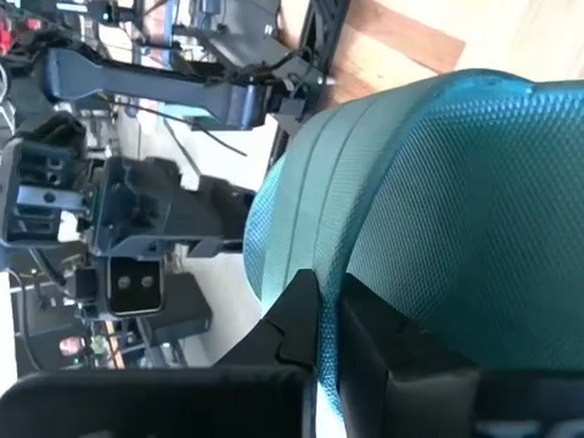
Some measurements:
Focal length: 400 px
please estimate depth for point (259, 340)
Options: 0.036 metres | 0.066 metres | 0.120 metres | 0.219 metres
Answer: 0.066 metres
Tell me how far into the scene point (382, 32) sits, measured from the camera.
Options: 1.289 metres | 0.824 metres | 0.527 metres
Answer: 0.527 metres
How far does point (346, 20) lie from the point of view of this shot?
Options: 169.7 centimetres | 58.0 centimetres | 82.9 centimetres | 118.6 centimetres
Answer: 58.0 centimetres
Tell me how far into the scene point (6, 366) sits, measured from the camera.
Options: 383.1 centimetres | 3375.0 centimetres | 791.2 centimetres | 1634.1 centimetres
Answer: 383.1 centimetres
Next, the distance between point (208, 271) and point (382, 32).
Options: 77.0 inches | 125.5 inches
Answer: 125.5 inches
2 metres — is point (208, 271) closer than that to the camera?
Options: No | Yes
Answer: No
